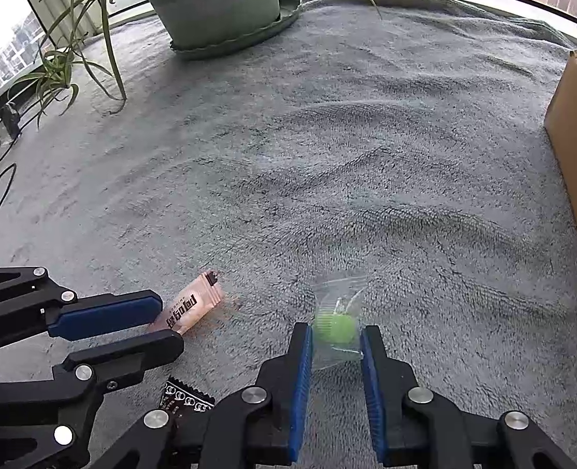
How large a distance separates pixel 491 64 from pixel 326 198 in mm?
192

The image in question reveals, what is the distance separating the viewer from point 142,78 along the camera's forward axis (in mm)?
302

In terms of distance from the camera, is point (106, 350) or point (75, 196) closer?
point (106, 350)

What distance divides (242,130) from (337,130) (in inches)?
2.50

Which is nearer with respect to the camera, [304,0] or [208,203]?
[208,203]

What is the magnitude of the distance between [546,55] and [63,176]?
47.9 centimetres

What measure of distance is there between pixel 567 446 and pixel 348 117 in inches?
8.56

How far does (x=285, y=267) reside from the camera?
5.90 inches

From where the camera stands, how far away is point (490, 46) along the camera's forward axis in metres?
0.21

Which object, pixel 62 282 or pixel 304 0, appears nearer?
pixel 62 282

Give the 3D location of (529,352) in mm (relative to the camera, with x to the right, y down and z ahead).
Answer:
(102, 50, 101)

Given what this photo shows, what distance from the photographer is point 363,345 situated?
0.346ft

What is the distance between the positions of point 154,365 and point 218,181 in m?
0.11

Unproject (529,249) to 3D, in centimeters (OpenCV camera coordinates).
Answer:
(11.5, 0.5, 12.2)

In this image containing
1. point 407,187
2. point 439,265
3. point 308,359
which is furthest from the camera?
point 407,187

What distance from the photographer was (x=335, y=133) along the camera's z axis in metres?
0.19

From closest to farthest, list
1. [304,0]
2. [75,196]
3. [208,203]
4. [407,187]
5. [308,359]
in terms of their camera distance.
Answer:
[308,359]
[407,187]
[208,203]
[75,196]
[304,0]

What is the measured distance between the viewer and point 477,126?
0.17 m

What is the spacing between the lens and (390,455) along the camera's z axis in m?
0.06

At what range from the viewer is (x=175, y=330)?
13.7cm

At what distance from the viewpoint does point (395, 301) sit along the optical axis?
0.423 ft

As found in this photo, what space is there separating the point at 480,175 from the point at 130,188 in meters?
0.23

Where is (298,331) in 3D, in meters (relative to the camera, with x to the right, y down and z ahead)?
(0.003, 0.035, 0.112)
